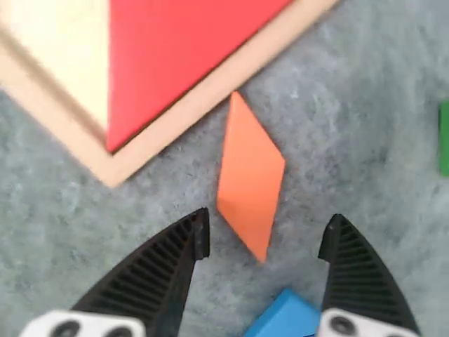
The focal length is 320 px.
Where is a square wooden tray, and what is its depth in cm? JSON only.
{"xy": [211, 95], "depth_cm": 12.2}
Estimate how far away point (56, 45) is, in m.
0.113
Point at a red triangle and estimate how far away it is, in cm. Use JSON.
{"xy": [175, 49], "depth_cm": 11.4}
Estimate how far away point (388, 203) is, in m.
0.155
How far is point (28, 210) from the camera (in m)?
0.128
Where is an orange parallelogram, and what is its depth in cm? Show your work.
Position in the image: (250, 184)
Edge pixels: (220, 173), (282, 181)
Size in pixels = √((282 - 220)² + (181 - 173)²) = 63 px
Physical size ≈ 2.7 cm
Distance = focal length × physical size / size in pixels = 320 × 2.7 / 63 = 13.7 cm
